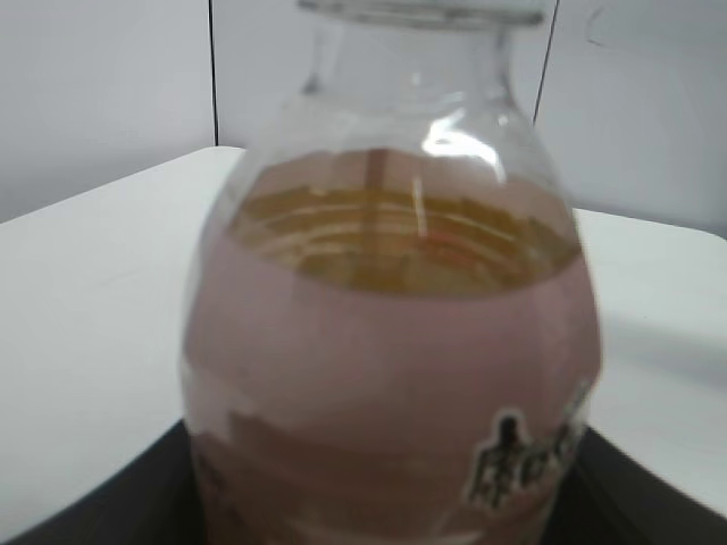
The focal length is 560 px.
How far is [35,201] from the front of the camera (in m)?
0.551

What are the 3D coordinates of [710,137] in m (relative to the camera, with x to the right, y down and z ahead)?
(0.327, -0.109, 0.531)

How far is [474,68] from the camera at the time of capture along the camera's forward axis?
1.963ft

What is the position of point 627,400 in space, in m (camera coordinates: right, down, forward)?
(0.143, 0.080, 0.306)

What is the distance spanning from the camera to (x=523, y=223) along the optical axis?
511 millimetres

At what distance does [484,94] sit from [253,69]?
10.86 inches

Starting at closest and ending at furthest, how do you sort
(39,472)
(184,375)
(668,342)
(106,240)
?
1. (39,472)
2. (184,375)
3. (668,342)
4. (106,240)

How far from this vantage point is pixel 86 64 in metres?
0.557

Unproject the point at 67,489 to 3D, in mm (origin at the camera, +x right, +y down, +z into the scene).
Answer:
(-120, 96, 229)

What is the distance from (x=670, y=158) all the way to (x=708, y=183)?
43 millimetres

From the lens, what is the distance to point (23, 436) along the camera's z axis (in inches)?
9.96

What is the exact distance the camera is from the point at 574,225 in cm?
53.0

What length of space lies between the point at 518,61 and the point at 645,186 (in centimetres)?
18.0

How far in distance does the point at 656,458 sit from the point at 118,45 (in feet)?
1.941

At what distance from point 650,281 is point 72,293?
424 mm

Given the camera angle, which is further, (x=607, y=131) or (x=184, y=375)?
(x=607, y=131)

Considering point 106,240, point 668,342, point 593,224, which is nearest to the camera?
point 668,342

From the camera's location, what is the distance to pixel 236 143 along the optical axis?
0.722 m

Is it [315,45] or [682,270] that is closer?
[682,270]

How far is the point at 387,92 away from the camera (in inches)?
24.22

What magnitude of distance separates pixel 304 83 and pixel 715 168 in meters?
0.436

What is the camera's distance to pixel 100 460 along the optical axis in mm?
244

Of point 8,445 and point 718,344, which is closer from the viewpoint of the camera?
point 8,445
